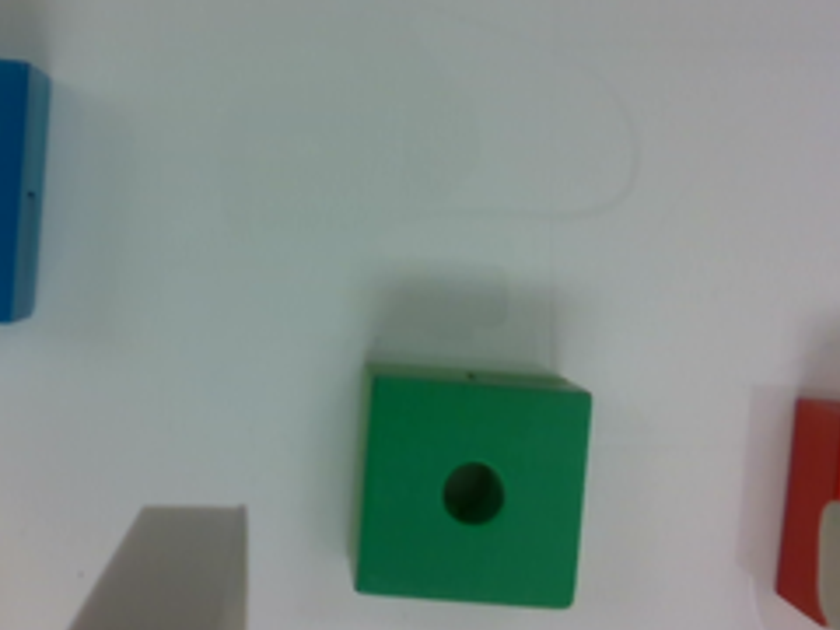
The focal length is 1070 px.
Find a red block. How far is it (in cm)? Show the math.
Pixel: (824, 439)
Edge pixels: (808, 615), (831, 403)
Apparent size = √((831 - 808)² + (615 - 403)²) = 213 px
Physical size ≈ 5.8 cm
Distance = focal length · physical size / apparent size = 1070 · 5.8 / 213 = 29.1 cm
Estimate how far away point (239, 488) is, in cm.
30.6
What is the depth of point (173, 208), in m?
0.303
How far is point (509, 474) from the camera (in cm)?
27.9
